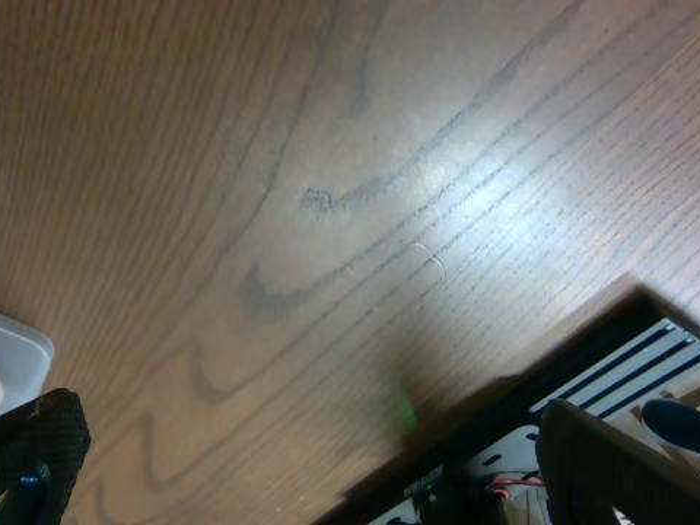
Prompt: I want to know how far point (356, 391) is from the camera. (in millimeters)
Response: I'd say 333 mm.

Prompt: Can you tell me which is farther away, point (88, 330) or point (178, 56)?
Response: I'd go with point (88, 330).

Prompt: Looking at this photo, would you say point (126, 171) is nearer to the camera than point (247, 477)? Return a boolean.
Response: True

